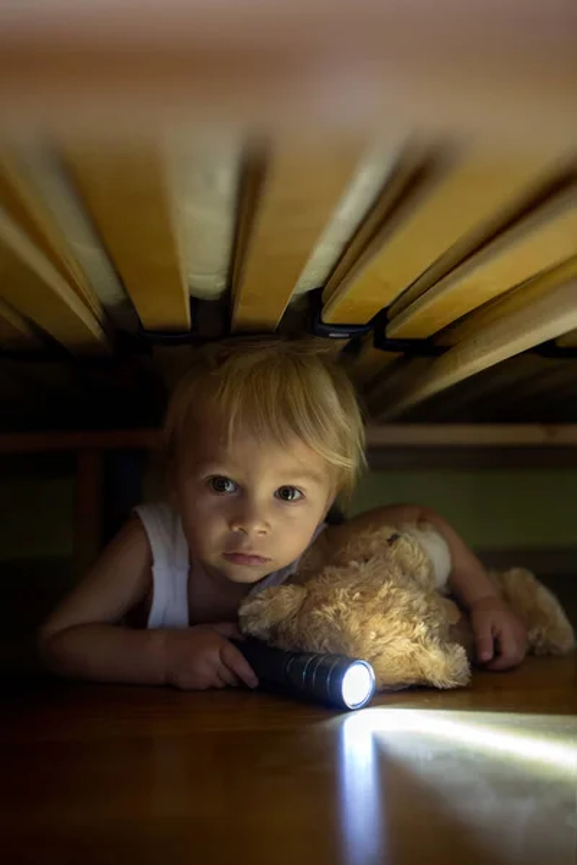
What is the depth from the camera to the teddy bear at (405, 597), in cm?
91.2
